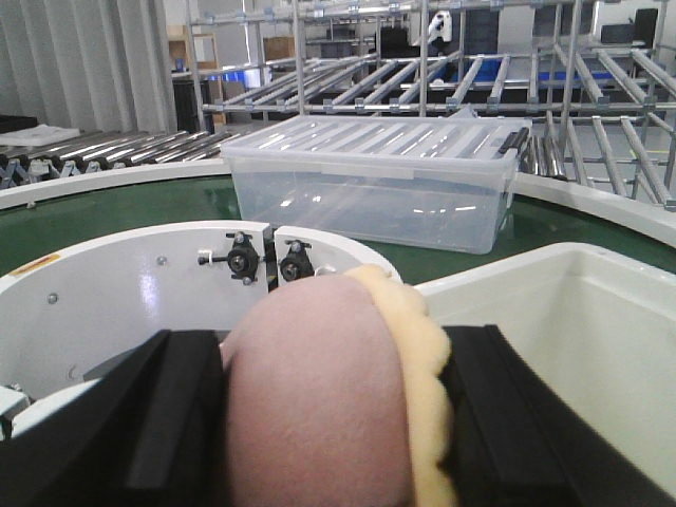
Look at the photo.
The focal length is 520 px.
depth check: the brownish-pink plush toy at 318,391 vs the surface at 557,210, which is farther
The surface at 557,210 is more distant.
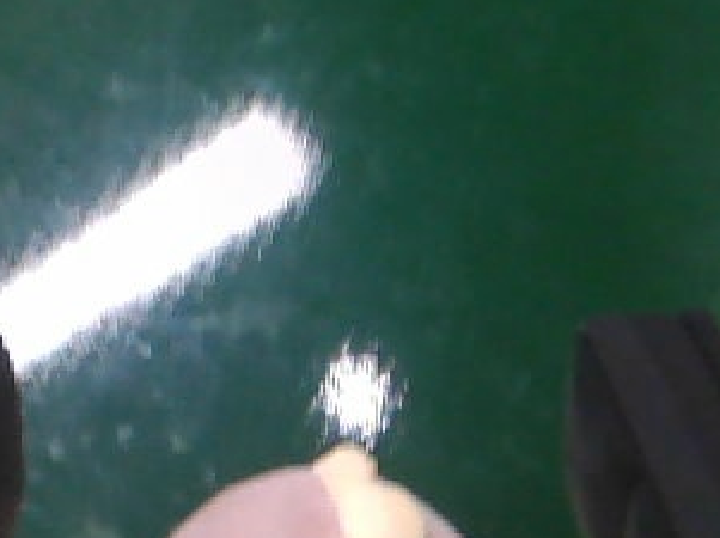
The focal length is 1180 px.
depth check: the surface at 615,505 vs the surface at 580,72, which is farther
The surface at 580,72 is more distant.
